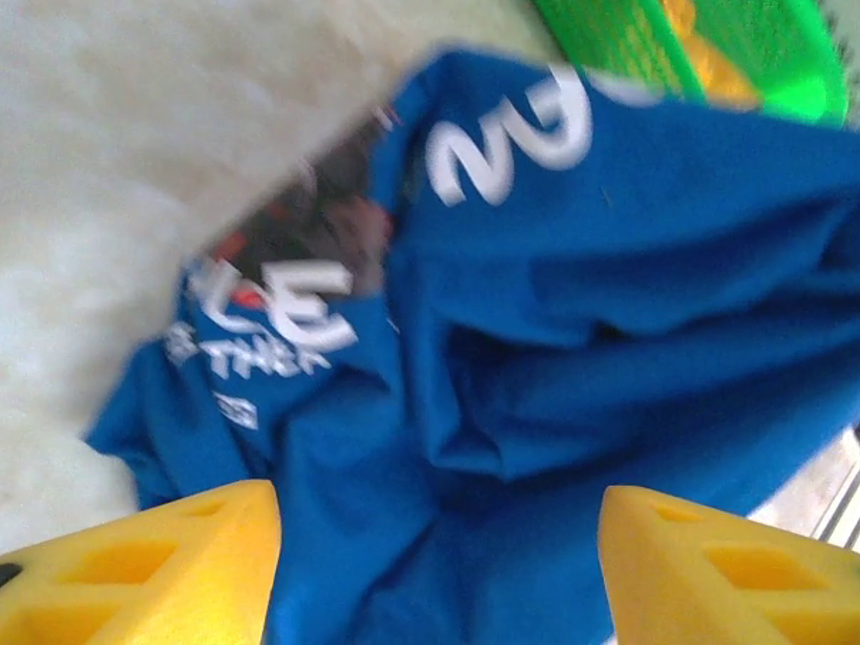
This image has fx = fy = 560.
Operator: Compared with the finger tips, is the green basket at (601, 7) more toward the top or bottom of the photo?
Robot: top
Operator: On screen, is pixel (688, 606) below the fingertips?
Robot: yes
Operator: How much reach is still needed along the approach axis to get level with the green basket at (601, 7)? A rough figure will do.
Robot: 38 cm
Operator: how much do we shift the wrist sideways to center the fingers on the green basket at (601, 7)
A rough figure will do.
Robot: 11 cm to the right
